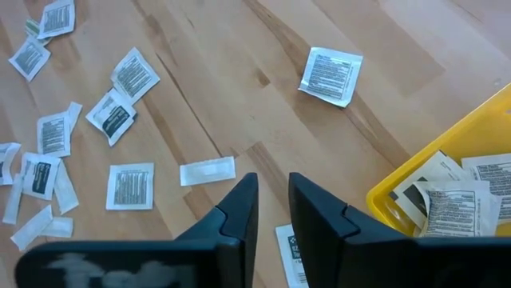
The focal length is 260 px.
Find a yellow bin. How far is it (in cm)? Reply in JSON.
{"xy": [477, 137], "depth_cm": 21.4}
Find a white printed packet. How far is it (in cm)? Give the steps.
Position in the image: (132, 176)
Opposite edges: (130, 164), (130, 209)
Span in pixels = 209 - 164 = 45 px
True span ≈ 4.9 cm
Distance = focal length · true span / span in pixels = 260 · 4.9 / 45 = 28.3 cm
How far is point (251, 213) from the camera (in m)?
0.073
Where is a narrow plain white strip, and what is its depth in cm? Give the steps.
Position in the image: (213, 170)
Opposite edges: (180, 176), (235, 166)
Span in pixels = √((235 - 180)² + (176 - 166)²) = 56 px
True span ≈ 6.1 cm
Distance = focal length · true span / span in pixels = 260 · 6.1 / 56 = 28.3 cm
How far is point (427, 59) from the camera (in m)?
0.240
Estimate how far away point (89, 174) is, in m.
0.303
